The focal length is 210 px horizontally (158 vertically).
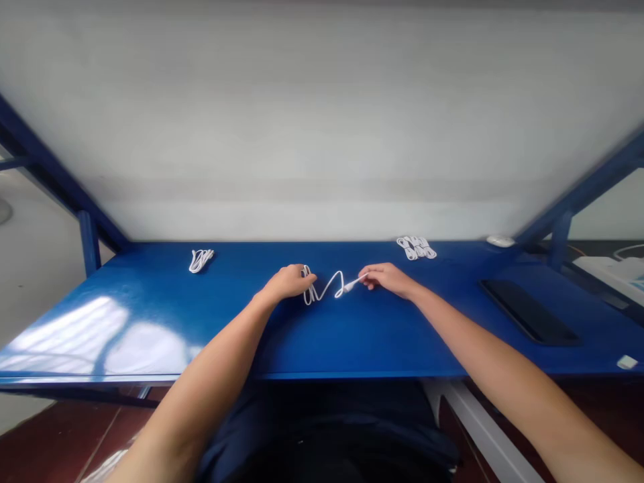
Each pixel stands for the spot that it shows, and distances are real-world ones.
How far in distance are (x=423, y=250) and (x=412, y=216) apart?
0.124 m

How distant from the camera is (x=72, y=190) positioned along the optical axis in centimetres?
44.0

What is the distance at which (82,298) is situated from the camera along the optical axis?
1.353 ft

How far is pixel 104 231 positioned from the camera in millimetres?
502

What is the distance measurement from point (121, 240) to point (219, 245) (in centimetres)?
27.0

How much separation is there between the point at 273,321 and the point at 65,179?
0.608 metres

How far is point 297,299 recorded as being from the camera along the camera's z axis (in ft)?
1.413

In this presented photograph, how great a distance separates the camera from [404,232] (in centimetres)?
64.8

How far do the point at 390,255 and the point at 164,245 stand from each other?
2.008ft

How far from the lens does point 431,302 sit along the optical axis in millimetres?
387

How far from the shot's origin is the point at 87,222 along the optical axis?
477mm

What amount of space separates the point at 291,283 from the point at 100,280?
45.6 cm

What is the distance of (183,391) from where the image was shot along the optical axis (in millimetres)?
238

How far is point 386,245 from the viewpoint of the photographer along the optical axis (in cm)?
62.7

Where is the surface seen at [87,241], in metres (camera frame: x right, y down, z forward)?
(-0.584, -0.001, 0.484)

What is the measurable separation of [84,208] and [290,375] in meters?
0.661

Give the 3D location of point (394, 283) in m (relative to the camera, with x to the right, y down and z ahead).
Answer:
(0.130, 0.101, 0.403)

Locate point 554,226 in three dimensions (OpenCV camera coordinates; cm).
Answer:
(61.8, -5.4, 64.4)
